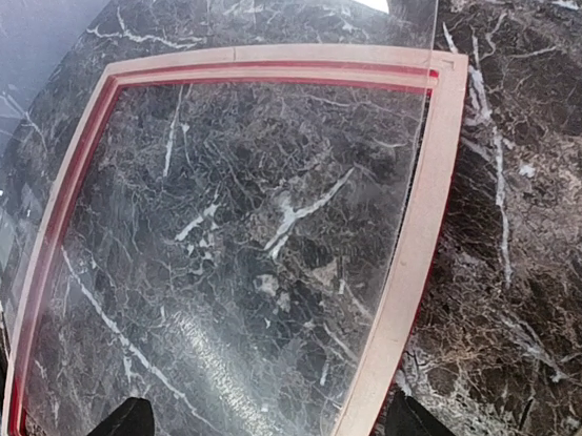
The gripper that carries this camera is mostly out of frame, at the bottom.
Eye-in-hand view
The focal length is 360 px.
lateral delta fingertips to the pane at (232,235)
[centimeters] Answer in a sentence.
I'd say 2.4 cm to the left.
Estimate how much forward motion is left before the fingertips draw level with the pane at (232,235). [centimeters] Answer in a sentence.
That'd be 14.3 cm.
